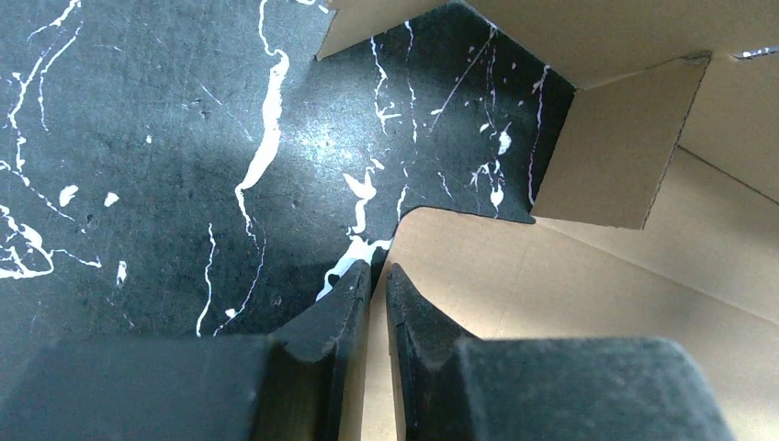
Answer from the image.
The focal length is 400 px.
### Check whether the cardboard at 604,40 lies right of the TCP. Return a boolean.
True

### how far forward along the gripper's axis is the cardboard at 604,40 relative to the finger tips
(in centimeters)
4.4 centimeters

